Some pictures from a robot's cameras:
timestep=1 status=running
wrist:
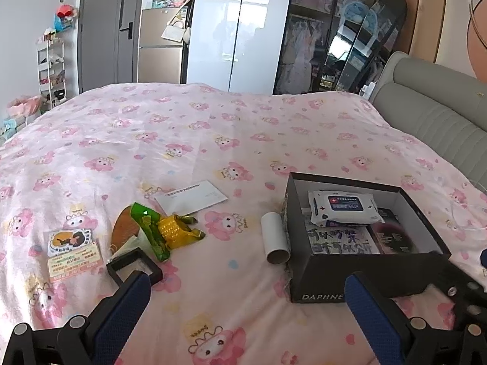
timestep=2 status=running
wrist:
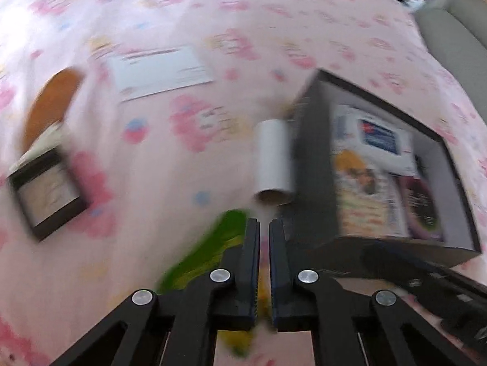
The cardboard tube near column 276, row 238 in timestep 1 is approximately 1.8 inches in width.
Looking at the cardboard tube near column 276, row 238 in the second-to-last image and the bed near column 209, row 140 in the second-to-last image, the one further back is the bed.
